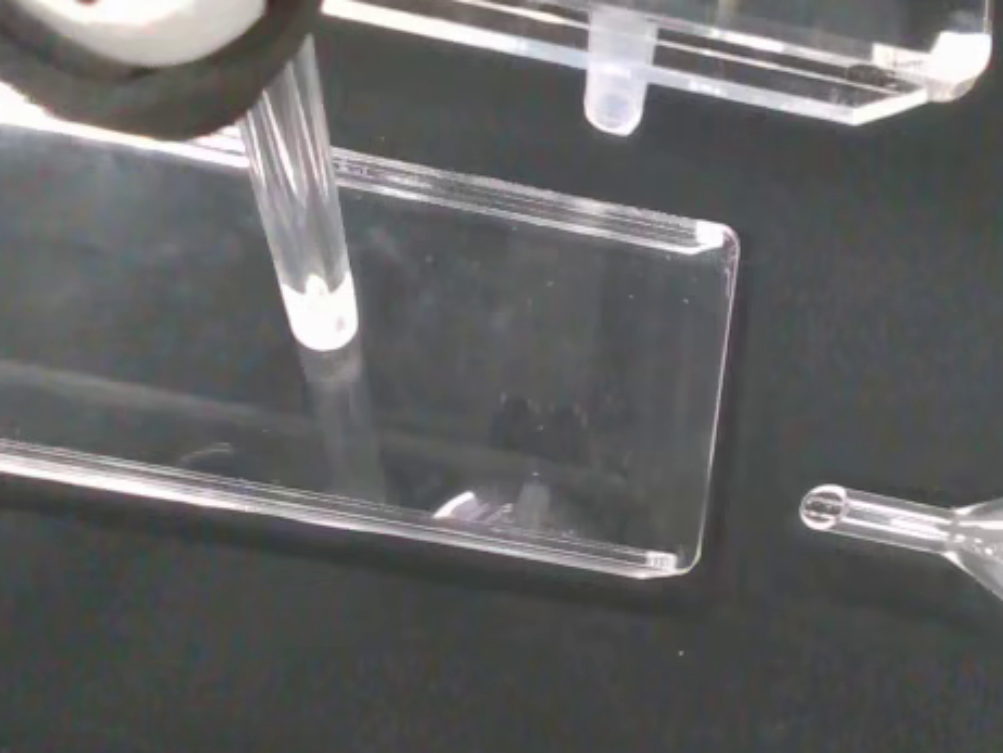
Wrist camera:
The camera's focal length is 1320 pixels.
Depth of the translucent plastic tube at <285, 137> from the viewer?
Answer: The translucent plastic tube at <285, 137> sits about 24.0 cm away.
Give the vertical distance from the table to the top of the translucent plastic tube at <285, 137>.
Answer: It reaches 11.0 cm.
